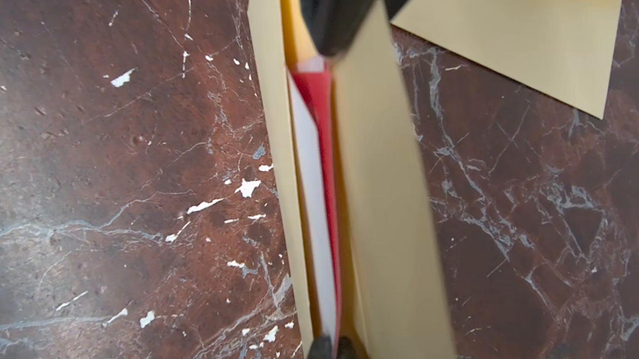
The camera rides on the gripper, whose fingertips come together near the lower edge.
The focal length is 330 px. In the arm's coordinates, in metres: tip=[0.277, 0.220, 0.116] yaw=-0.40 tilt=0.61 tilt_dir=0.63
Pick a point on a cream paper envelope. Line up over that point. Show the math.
Cream paper envelope: at (525, 13)
Going straight down, the gripper lands at: (270, 262)
Gap right in the image ≈ 0.193 m
Gap up in the image ≈ 0.168 m
Image right, in the arm's axes = (cos(yaw), sin(yaw)) = (cos(-0.40), sin(-0.40)) = (0.921, -0.389)
Image up, in the arm's axes = (-sin(yaw), cos(yaw)) = (0.389, 0.921)
Move = gap right · image right + gap up · image up = 0.193 · (0.921, -0.389) + 0.168 · (0.389, 0.921) = (0.243, 0.080) m
New position = tip + move = (0.277, 0.220) + (0.243, 0.080) = (0.520, 0.300) m
Distance to move = √(0.243² + 0.080²) = 0.256 m
Lined up already (within 0.02 m)? 0.256 ≥ 0.02, so no
